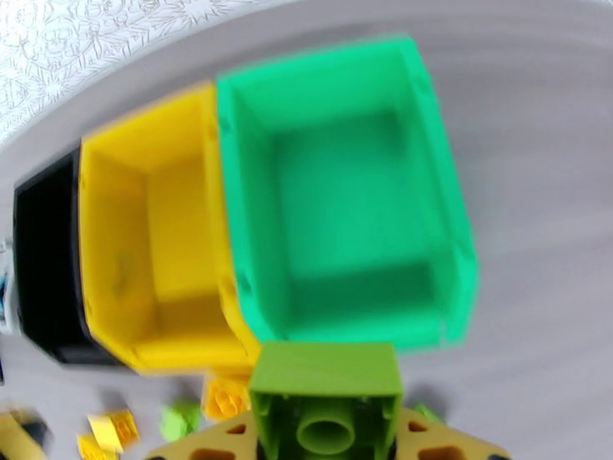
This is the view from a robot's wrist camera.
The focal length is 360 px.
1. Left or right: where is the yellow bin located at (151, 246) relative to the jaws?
left
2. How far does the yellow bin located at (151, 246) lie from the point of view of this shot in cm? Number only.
26.3
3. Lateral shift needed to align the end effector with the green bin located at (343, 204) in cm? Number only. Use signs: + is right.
0.6
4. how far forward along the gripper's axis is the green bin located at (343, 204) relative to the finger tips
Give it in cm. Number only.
17.7
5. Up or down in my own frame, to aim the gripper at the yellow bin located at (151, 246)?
down
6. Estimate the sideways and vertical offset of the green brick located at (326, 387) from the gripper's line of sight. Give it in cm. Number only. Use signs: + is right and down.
[-0.3, -3.3]
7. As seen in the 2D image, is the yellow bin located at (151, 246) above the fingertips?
yes
